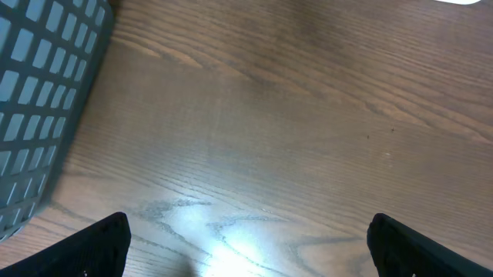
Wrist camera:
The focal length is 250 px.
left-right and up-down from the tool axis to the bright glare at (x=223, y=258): 3.6 centimeters to the left; 24.2 centimeters down
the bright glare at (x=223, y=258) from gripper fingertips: 30.2 centimeters
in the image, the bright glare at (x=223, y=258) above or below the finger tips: below
